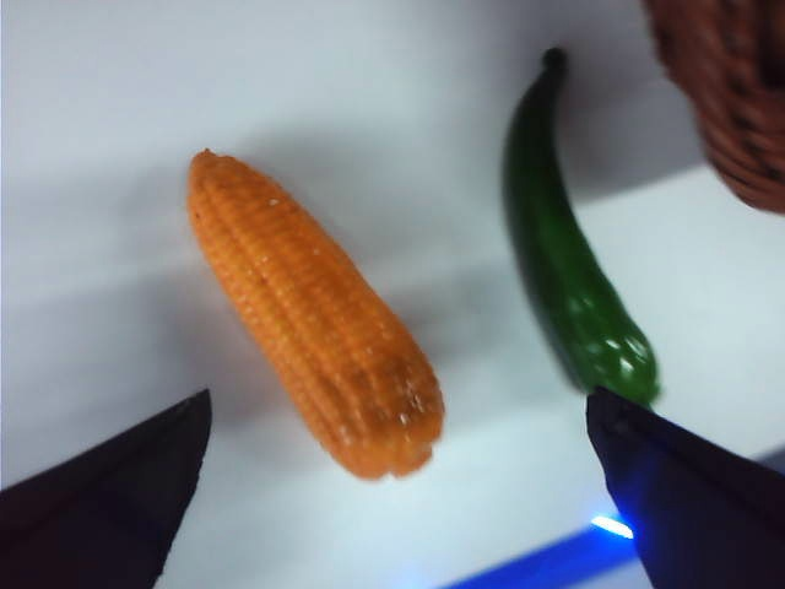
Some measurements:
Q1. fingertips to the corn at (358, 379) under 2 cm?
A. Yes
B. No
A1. B

